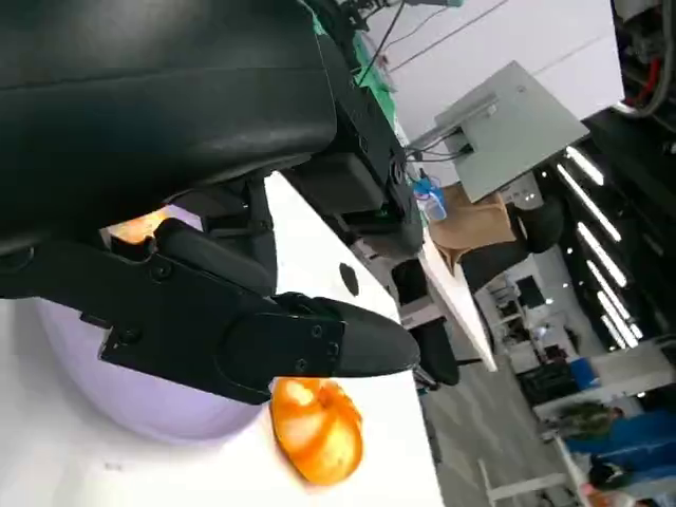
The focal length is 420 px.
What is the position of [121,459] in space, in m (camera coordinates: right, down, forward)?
(-0.119, 0.111, 0.221)

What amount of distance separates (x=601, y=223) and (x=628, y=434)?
100.73 inches

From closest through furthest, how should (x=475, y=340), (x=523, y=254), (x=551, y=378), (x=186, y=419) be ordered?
(x=186, y=419) → (x=475, y=340) → (x=523, y=254) → (x=551, y=378)

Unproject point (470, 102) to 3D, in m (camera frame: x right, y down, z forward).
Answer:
(0.438, -0.528, 1.432)

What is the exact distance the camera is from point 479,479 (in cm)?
285.0

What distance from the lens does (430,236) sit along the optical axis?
1.26 meters

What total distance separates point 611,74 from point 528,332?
422.2 cm

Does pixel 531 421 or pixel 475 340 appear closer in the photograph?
pixel 475 340

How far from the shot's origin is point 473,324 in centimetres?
129.7

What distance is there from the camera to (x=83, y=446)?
207 mm

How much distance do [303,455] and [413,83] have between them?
2.04 m

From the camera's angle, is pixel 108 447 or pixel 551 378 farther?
pixel 551 378

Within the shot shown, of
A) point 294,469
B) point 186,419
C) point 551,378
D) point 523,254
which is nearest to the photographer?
point 186,419

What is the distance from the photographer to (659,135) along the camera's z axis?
3.96 metres

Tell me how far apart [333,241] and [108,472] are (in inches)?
19.40

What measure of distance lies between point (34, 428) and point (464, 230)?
46.32 inches

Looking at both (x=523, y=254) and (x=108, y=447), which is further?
(x=523, y=254)

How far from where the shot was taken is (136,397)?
240mm

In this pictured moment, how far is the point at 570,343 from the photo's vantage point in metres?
5.41

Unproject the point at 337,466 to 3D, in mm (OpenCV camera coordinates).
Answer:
(-5, 173, 337)

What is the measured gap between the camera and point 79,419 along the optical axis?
8.30 inches

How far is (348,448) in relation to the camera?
0.34 m

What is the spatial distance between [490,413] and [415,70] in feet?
10.93
